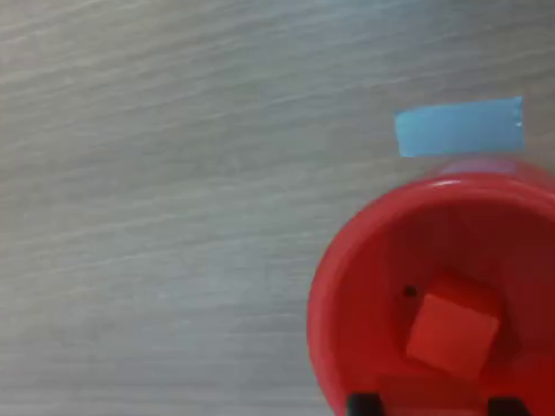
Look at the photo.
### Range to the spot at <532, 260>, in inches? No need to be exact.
The spot at <532, 260> appears at a camera distance of 10 inches.

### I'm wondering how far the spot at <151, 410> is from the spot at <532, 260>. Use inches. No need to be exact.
The Euclidean distance from the spot at <532, 260> to the spot at <151, 410> measures 7 inches.

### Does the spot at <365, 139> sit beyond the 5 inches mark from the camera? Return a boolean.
true

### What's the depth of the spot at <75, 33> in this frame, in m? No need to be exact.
The depth of the spot at <75, 33> is 0.29 metres.

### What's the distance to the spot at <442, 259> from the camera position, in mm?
The depth of the spot at <442, 259> is 255 millimetres.

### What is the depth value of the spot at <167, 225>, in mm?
Looking through the camera, the spot at <167, 225> is about 297 millimetres away.

